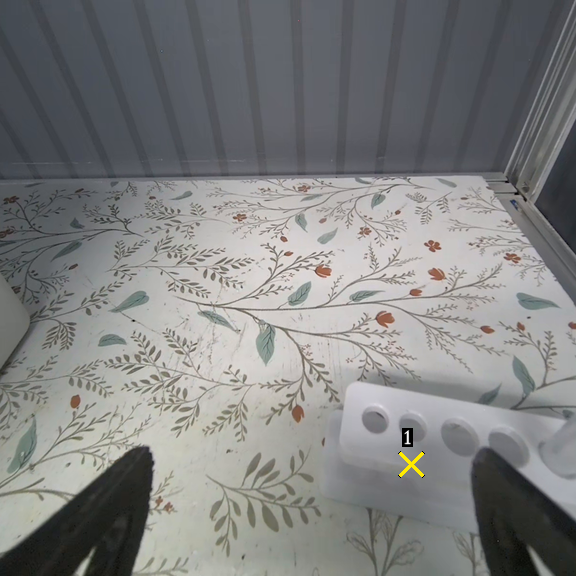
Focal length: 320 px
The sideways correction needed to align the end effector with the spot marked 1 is 4.7 cm right.
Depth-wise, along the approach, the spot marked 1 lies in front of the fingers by 3.5 cm.
